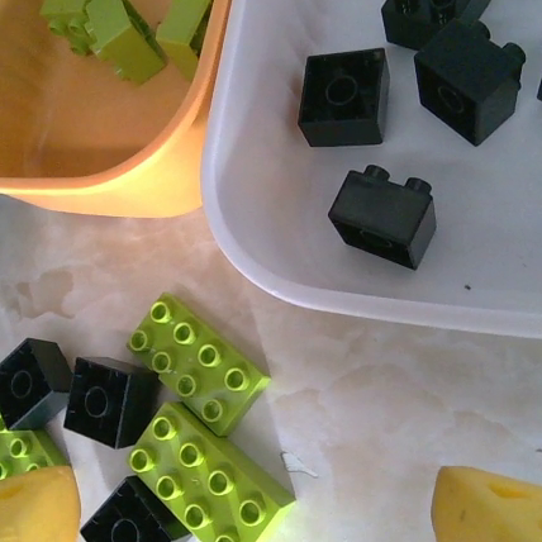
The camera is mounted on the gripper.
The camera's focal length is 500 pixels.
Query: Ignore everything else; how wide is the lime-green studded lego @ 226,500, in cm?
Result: 3.4
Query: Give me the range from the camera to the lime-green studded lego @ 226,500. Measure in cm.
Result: 18.6
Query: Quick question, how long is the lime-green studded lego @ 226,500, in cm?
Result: 6.4
